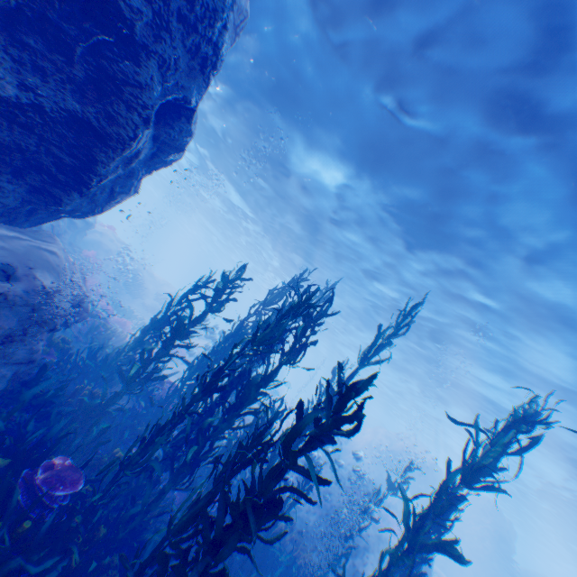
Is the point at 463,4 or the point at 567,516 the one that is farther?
the point at 567,516

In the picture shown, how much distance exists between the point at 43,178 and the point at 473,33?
31.1ft

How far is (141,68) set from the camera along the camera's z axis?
5285 mm

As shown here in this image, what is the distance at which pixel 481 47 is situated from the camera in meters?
6.24

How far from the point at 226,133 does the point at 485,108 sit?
14685 mm

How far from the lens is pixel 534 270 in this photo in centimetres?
941

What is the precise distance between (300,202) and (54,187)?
1313 centimetres

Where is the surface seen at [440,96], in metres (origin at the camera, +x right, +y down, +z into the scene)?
(3.98, -5.02, 7.56)

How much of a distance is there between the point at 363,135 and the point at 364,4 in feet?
11.7

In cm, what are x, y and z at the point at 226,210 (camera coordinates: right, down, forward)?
(-661, -834, 3086)

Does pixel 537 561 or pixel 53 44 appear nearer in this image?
pixel 53 44

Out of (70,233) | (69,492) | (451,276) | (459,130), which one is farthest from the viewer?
(70,233)

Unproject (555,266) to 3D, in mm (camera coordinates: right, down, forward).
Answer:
(8107, -670, 8750)

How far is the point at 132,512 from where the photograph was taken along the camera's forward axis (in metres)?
5.26

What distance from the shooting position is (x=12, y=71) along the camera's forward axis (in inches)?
181

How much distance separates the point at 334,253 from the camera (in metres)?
19.5

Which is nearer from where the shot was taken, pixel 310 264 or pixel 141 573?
pixel 141 573

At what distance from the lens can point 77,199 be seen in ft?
20.9

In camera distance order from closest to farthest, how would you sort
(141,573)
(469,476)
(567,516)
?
(141,573), (469,476), (567,516)

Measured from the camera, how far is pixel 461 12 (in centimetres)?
606

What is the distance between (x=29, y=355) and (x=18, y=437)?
4.86 ft

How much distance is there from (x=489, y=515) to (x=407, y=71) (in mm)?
37771

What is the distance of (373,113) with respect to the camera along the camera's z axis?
9.34 m
